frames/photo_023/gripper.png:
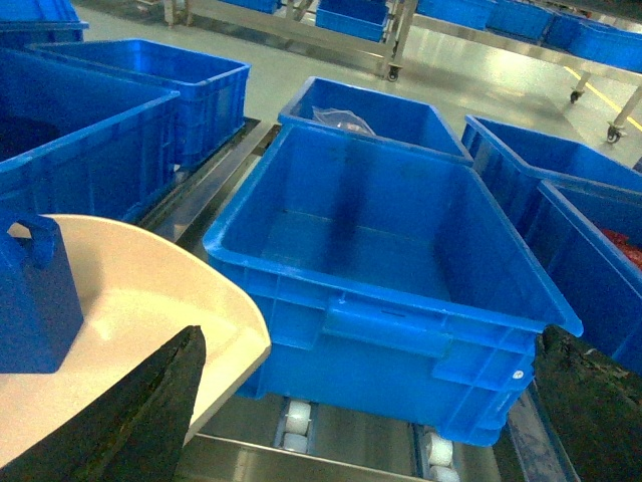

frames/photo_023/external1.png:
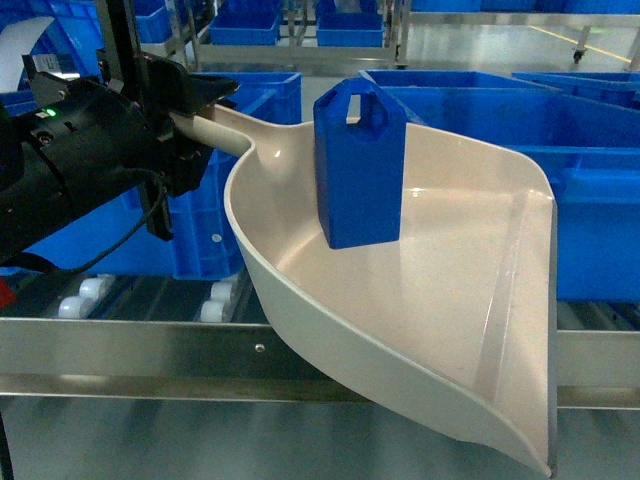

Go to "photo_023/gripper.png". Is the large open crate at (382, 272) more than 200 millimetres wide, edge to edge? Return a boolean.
true
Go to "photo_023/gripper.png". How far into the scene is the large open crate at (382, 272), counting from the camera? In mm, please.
approximately 646 millimetres
